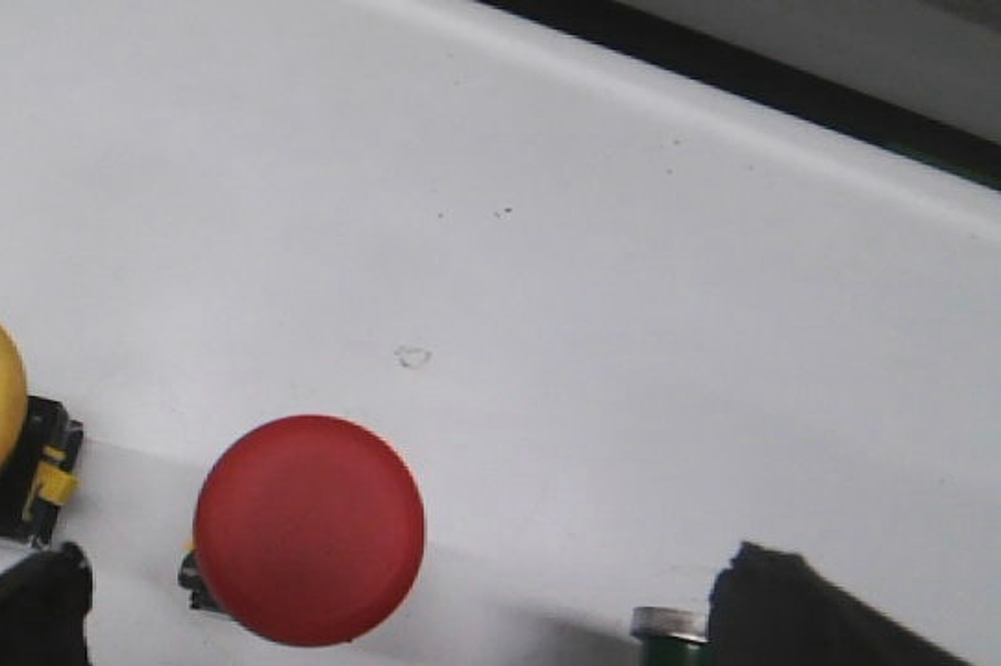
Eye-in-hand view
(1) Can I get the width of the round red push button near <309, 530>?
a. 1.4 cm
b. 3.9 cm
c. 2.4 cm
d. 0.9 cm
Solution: b.
